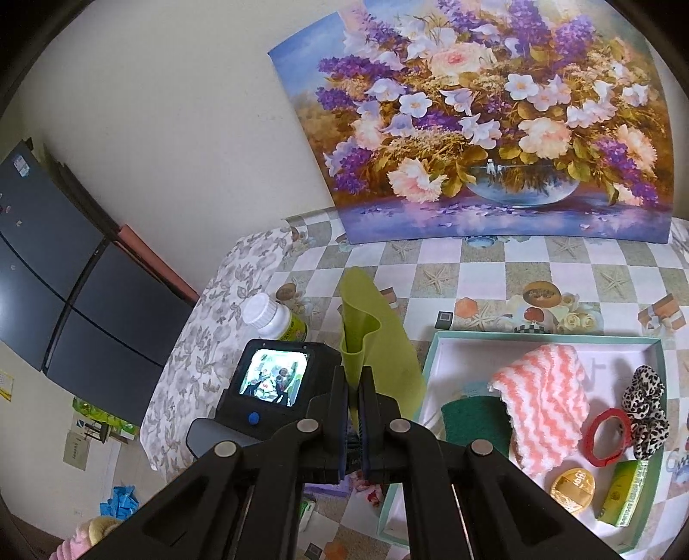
(1) In terms of distance to the camera, which is greater: the spot at column 274, row 228 or the spot at column 460, row 102?
Solution: The spot at column 274, row 228
(2) Straight-line distance, the spot at column 460, row 102 to the spot at column 255, row 361? No need to be exact.
Solution: 15 inches
(3) Could you tell me how far apart the spot at column 274, row 228 and the spot at column 243, row 337 really are? No need to be exact.
Solution: 14 inches
(4) I want to know how far the spot at column 255, row 361 is from the camera. No need to be exact.
Solution: 9 inches
(5) Is the gap between the camera and the spot at column 303, row 225 smaller than 47 inches?
Solution: Yes
(6) How far off is the spot at column 164, row 292 from whoever took this picture? No need to be exact.
Solution: 51 inches
(7) Along the viewing direction, how far away is the spot at column 243, row 337? No need to be exact.
Solution: 19 inches
